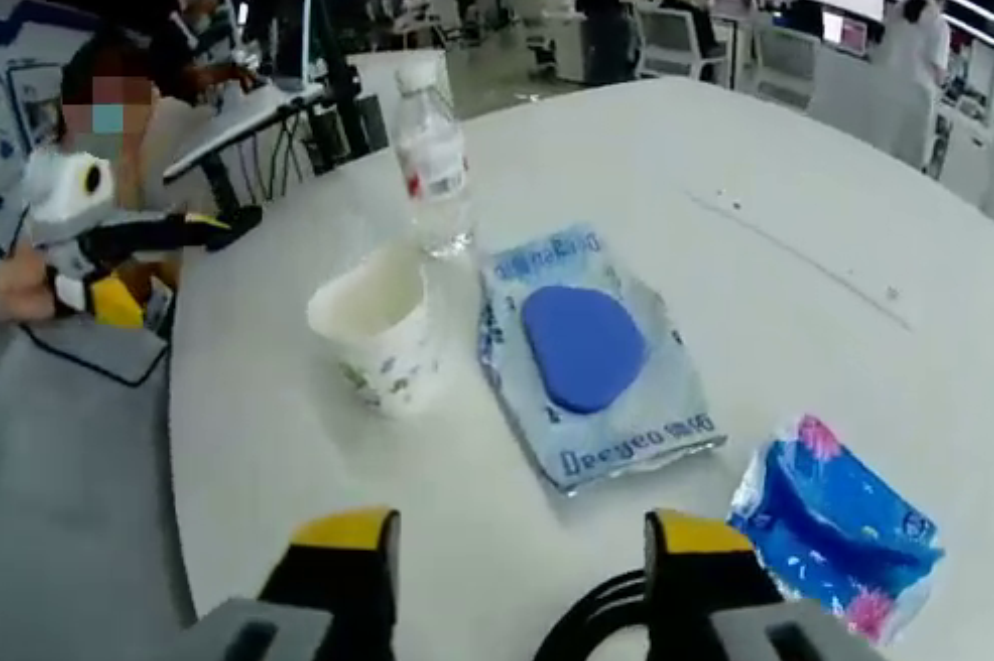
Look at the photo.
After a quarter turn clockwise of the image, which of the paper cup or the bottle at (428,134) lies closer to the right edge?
the bottle

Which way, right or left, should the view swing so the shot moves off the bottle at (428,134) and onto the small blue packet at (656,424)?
right

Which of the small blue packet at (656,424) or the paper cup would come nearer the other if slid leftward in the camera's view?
the small blue packet

